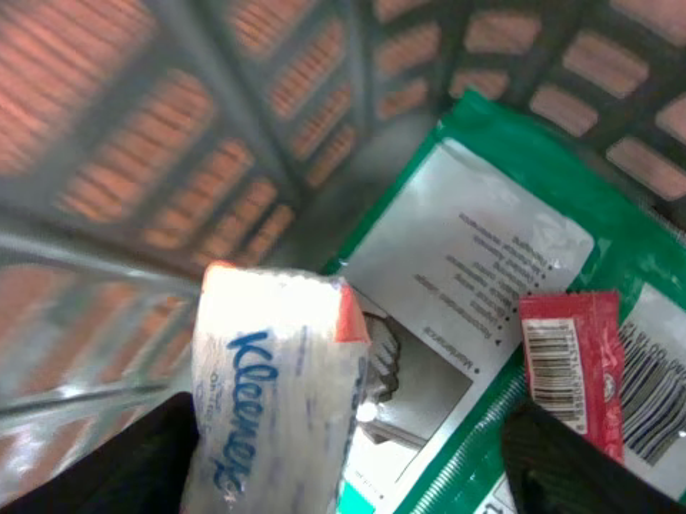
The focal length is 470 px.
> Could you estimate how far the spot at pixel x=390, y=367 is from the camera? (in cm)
14.1 cm
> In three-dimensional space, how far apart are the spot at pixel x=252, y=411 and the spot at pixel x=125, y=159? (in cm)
4.6 cm
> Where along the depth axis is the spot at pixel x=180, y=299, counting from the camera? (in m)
0.115 m
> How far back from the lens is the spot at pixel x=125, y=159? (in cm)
6.9 cm
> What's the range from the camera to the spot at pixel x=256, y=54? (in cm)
7.8 cm
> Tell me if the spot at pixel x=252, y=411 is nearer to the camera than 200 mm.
yep
